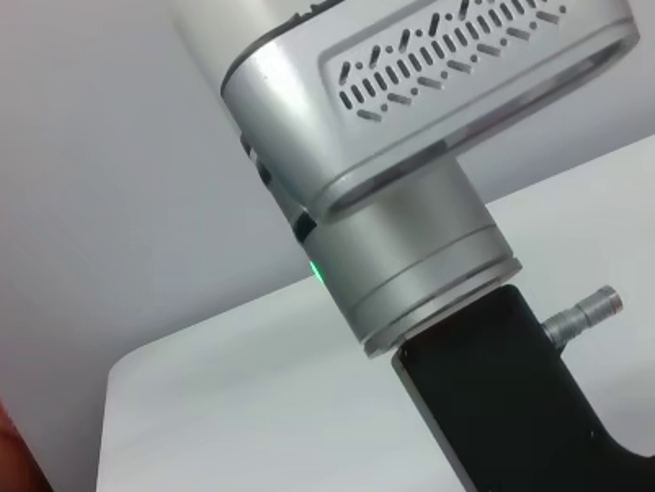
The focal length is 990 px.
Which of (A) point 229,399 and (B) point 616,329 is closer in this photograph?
(B) point 616,329

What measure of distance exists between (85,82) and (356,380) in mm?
288

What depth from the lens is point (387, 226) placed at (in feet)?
0.954

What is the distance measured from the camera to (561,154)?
2.582 ft

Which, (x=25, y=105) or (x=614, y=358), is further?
(x=25, y=105)

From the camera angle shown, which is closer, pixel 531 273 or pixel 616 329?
pixel 616 329

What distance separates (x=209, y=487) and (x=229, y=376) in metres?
0.122

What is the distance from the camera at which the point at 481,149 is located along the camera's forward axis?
0.773 metres

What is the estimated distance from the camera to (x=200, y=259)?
2.480ft

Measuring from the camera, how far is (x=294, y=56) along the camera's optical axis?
259 millimetres

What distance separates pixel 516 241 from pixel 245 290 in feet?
0.710

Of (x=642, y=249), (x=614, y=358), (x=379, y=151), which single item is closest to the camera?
(x=379, y=151)

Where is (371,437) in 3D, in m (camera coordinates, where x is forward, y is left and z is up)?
(0.535, -0.024, -0.104)

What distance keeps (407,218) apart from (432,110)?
0.043m

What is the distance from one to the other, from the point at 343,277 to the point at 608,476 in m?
0.097

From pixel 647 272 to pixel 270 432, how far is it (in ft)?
0.794

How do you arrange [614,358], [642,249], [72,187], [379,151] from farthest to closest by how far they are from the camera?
[72,187]
[642,249]
[614,358]
[379,151]

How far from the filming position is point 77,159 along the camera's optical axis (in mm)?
714

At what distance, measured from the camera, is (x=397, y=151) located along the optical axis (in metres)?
0.257

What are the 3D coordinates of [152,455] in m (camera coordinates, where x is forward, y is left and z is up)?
(0.603, 0.107, -0.128)

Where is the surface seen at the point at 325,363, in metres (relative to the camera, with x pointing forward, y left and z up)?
(0.627, 0.001, -0.075)

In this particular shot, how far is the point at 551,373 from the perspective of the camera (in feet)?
0.956

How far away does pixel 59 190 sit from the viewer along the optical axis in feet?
2.360
